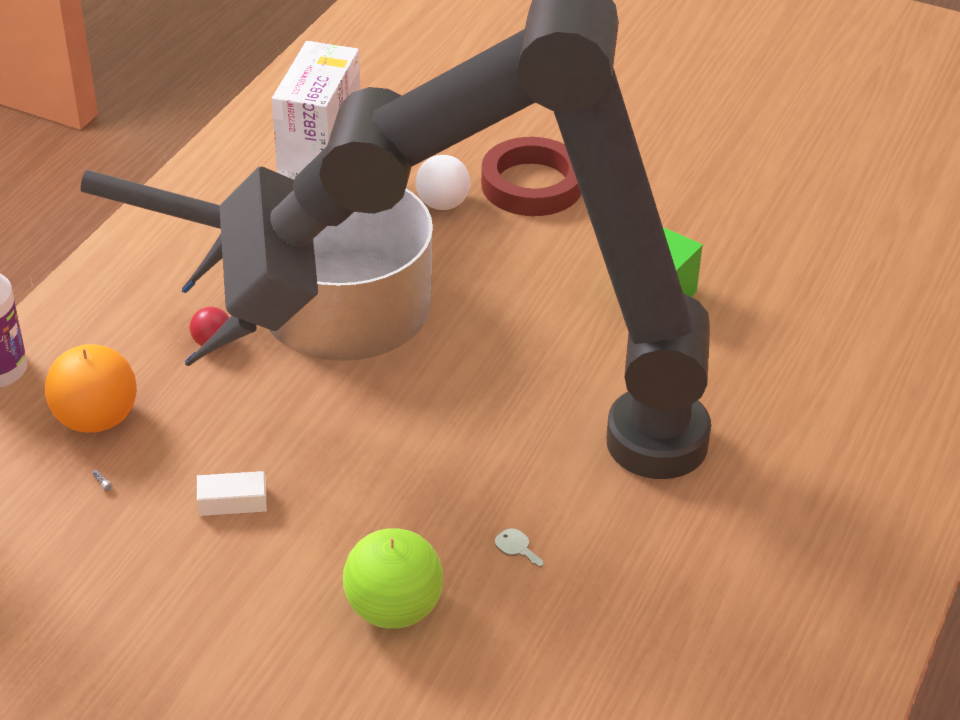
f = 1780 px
1. How far does the ball at 442,182 lie from the point of view of this shot, in m? No need to be exact. Answer in a sentence.
The depth of the ball at 442,182 is 1.8 m.
2. please estimate depth for the spot at 853,264
(in m) No need to be exact. Answer in a sentence.
The range from the camera to the spot at 853,264 is 1.8 m.
3. Which one is more distant from the lens: the spot at 43,366 or the spot at 557,711? Answer in a sentence.
Between the spot at 557,711 and the spot at 43,366, the one that lies farther from the camera is the spot at 43,366.
